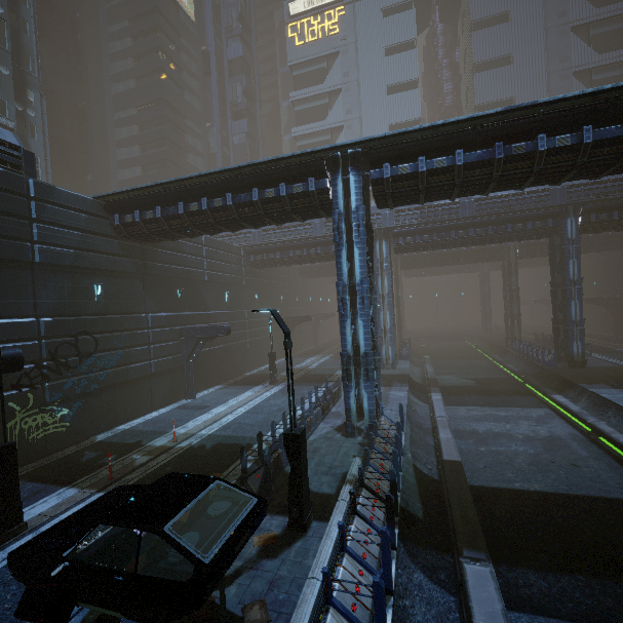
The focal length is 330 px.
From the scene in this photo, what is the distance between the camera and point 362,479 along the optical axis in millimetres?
8730

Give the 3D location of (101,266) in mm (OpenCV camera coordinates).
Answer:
(-10838, -2312, 17003)

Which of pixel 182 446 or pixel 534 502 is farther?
pixel 182 446

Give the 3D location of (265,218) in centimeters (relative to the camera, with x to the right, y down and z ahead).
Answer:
(-220, -444, 1571)

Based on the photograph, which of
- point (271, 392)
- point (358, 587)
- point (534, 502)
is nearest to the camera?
point (358, 587)

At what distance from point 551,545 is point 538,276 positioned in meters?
70.1

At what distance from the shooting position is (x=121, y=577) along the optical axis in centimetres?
478

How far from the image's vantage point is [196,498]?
5.80m

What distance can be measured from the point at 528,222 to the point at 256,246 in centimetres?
2255

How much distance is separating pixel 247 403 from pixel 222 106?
5170 centimetres

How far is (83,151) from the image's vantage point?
44.8 metres

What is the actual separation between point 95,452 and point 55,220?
34.5ft

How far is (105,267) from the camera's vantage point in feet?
56.5

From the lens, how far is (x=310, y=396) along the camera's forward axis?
17.5 metres

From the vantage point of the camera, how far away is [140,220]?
16864 mm

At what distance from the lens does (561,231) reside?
1037 inches

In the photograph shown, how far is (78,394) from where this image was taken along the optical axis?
51.4ft

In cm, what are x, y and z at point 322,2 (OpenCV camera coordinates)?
(186, -5054, 5437)

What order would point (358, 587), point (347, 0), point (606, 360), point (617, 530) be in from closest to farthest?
point (358, 587)
point (617, 530)
point (606, 360)
point (347, 0)

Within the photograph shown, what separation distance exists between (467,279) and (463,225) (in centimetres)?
5973

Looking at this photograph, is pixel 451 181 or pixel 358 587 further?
pixel 451 181

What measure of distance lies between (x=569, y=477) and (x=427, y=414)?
7896mm

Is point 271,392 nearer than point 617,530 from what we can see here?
No
